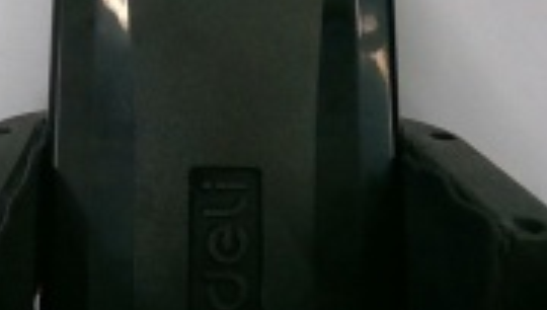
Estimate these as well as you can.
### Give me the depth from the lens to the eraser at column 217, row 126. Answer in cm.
7.9

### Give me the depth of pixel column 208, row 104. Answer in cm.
7.9

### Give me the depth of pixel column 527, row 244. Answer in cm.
6.9

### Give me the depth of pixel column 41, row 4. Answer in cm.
11.7

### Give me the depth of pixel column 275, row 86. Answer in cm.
8.1

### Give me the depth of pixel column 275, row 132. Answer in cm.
8.0

